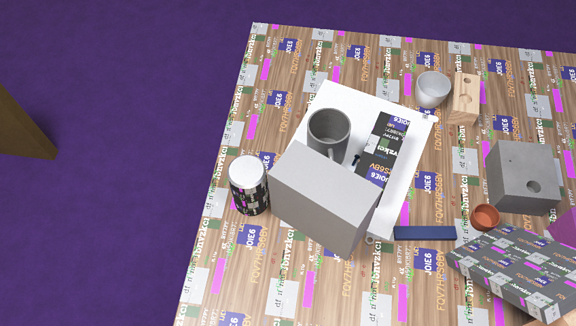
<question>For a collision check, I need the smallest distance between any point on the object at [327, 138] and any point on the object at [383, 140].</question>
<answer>3 cm</answer>
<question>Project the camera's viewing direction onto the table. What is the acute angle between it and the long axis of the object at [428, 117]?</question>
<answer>75°</answer>
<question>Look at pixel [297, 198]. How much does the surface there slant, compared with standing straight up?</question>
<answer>0°</answer>
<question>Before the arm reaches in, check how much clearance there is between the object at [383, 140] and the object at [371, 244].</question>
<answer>6 cm</answer>
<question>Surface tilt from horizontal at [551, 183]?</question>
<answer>0°</answer>
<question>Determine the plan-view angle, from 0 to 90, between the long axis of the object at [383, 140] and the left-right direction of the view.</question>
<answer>66°</answer>
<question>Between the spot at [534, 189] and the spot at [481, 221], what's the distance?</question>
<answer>11 cm</answer>
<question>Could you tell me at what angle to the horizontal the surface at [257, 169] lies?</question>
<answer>0°</answer>
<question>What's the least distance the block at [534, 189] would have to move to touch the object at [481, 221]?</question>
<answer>1 cm</answer>
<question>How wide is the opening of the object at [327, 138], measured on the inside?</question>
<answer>7 cm</answer>
